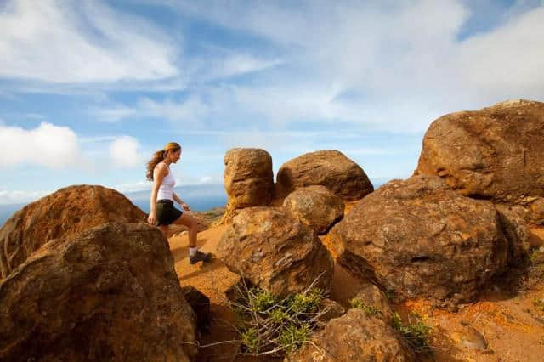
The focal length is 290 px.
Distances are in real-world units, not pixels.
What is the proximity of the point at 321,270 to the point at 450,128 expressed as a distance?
7578mm

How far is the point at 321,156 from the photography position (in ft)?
49.2

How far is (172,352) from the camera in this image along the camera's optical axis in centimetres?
381

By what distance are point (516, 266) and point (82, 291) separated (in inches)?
372

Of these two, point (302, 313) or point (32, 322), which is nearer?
point (32, 322)

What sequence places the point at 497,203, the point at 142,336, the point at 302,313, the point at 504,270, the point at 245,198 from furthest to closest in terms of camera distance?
the point at 245,198, the point at 497,203, the point at 504,270, the point at 302,313, the point at 142,336

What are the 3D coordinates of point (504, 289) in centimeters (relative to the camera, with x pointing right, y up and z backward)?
(560, -261, -688)

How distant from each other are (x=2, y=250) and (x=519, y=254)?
1419 centimetres

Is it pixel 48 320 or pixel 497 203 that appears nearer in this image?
pixel 48 320

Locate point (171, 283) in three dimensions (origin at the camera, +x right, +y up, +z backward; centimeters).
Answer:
(-158, -161, -448)

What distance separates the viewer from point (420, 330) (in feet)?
17.0

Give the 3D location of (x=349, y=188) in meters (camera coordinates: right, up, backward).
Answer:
(3.85, -0.36, -14.12)

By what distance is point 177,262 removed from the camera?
8750mm

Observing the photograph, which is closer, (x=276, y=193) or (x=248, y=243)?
(x=248, y=243)

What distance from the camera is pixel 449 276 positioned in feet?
20.4

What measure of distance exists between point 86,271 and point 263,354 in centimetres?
290

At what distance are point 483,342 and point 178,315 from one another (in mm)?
5571

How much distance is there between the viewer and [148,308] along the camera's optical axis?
3.98m

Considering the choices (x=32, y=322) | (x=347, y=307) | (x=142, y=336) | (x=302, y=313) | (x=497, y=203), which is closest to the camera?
(x=32, y=322)

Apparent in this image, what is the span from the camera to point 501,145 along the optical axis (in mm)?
9344

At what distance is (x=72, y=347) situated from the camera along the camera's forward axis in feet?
11.0

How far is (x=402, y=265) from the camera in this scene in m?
6.48

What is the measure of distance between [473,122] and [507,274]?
17.0ft
